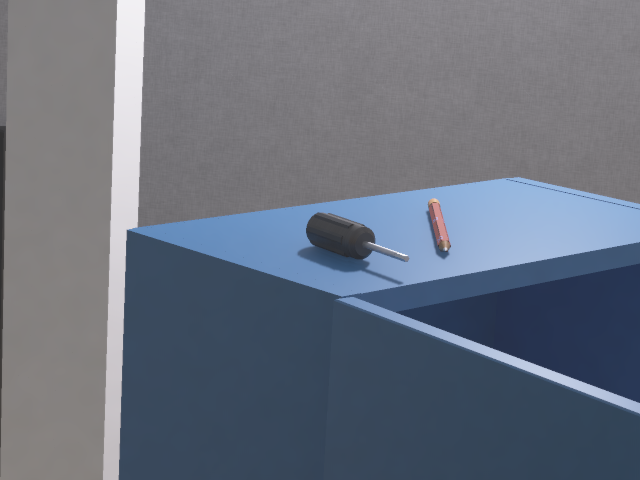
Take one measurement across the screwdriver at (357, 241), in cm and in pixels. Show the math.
True span ≈ 2.1 cm
Edges: (352, 257), (363, 224)
Span in the image = √((363 − 352)² + (257 − 224)²) = 35 px
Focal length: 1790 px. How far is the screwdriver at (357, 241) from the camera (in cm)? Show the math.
Depth = focal length × true span ÷ span in the image = 1790 × 2.1 ÷ 35 = 107.4 cm
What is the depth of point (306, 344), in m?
1.048
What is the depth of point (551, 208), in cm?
131.1
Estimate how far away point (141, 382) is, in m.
1.168
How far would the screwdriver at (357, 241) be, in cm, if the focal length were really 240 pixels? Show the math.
Depth = focal length × true span ÷ span in the image = 240 × 2.1 ÷ 35 = 14.4 cm
